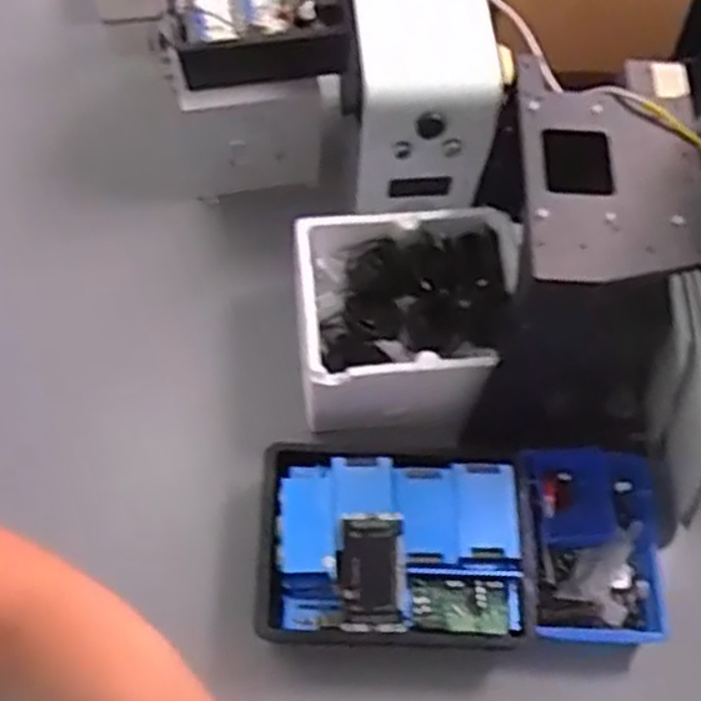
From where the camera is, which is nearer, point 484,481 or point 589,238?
point 589,238

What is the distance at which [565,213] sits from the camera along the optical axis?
109.1 centimetres

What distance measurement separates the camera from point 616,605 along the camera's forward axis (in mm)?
1280

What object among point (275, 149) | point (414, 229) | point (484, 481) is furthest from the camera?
point (275, 149)

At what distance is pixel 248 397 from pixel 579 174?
2.809 feet

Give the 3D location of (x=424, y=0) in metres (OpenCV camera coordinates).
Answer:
(0.117, -0.560, 1.451)

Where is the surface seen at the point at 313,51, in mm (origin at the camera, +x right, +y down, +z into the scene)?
(-64, -493, 1482)

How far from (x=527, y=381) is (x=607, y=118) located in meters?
0.378

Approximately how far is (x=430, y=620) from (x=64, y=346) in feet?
3.072

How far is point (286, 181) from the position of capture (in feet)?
5.515

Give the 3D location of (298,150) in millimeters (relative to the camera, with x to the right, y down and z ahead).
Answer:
(-97, -364, 1624)

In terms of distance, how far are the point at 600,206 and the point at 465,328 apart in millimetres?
315

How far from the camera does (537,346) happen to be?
1.268 meters

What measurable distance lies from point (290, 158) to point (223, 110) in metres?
0.167

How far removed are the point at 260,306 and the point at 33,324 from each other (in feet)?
1.500

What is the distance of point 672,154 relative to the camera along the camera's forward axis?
3.703 feet

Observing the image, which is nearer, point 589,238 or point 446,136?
point 589,238

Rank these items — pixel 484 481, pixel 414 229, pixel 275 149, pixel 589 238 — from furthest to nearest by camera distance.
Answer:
pixel 275 149 → pixel 414 229 → pixel 484 481 → pixel 589 238

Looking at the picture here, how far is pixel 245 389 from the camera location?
1741 mm

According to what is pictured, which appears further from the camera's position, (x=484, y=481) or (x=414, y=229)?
(x=414, y=229)

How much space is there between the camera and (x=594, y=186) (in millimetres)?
1111

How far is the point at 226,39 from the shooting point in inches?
58.50

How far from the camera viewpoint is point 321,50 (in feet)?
4.849
